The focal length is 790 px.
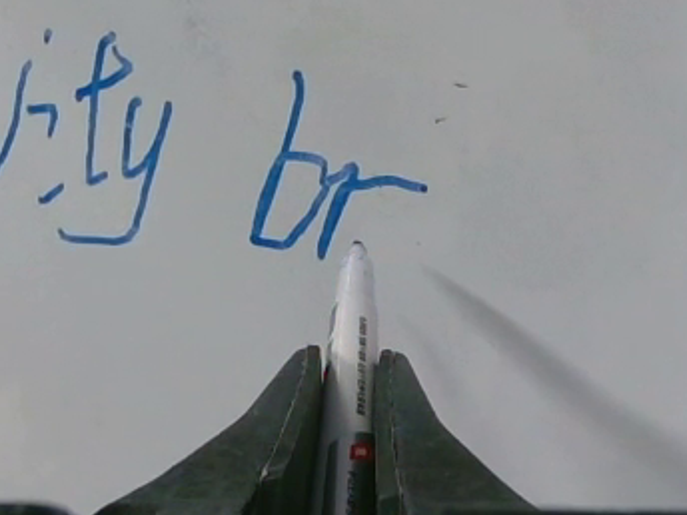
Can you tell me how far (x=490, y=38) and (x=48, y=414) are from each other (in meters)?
0.189

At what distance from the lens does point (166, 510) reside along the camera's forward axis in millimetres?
79

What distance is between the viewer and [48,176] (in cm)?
25.1

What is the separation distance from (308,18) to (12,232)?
0.122 metres

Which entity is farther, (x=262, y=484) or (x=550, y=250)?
(x=550, y=250)

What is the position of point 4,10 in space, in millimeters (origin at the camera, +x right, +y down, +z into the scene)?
(-102, -74, 242)

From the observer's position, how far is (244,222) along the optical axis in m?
0.232

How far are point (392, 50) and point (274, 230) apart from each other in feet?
0.200

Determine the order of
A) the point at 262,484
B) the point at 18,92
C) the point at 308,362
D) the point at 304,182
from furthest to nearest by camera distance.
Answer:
the point at 18,92, the point at 304,182, the point at 308,362, the point at 262,484

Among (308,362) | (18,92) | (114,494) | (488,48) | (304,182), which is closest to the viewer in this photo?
(308,362)

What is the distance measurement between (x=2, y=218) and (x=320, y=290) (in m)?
0.111

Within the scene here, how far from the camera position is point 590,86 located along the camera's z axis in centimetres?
19.4

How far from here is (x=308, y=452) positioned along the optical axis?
0.117 m

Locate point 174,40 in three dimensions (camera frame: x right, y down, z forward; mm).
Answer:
(-48, -61, 226)

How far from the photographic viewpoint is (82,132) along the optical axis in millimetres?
243

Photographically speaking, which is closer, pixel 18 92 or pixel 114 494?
pixel 18 92

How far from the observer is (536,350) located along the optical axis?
0.212 metres

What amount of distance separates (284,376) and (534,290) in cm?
9.6

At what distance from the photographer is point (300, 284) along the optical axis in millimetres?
231

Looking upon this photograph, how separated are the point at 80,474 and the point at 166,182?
0.109 metres

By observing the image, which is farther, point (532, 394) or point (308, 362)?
point (532, 394)

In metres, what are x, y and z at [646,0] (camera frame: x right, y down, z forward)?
(0.072, -0.061, 0.185)

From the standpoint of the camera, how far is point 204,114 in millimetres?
229
